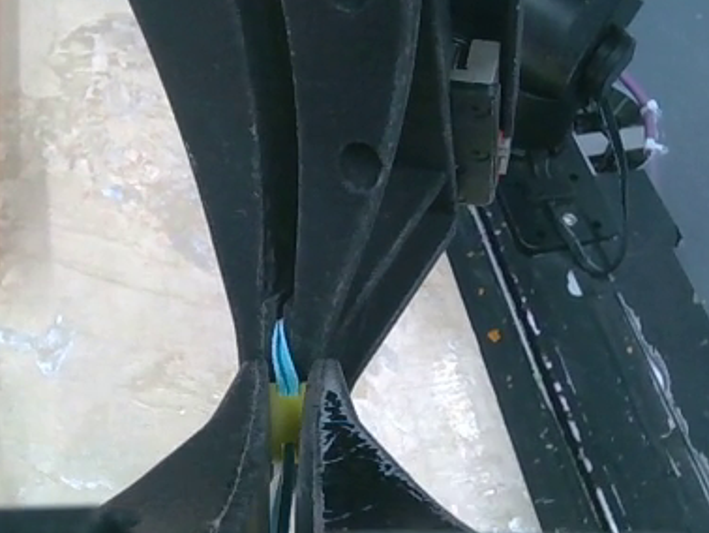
Measure how much further back the spot at pixel (85, 145) is relative to the spot at pixel (449, 115). Use inches. Round it. Tell me briefly.

Approximately 14 in.

How far does the camera sit from the spot at pixel (391, 423)? Use inches. Round it. Tell me briefly.

About 16 in from the camera.

From where this photo was taken, how far away is the spot at pixel (4, 265)? Use inches. Round it. Tell me briefly.

Approximately 17 in.

From the camera, how far is the spot at pixel (426, 8)? Use inches. Round it. Tell me briefly.

I'd say 5 in.

What's the length of the vector from the spot at pixel (449, 115) to the spot at pixel (4, 265)? Use inches. Round it. Tell me briefly.

Looks like 15 in.

Depth of the spot at pixel (235, 10) from the viewer? Use inches. Round it. Tell me briefly.

I'd estimate 4 in.

Distance from the spot at pixel (391, 423) to the spot at pixel (235, 10)? Use inches. Round it. Tell me briefly.

I get 13 in.

Give the depth of the spot at pixel (199, 498) relative to the camera. Use inches. Round it. Tell me briefly.

That's 3 in.

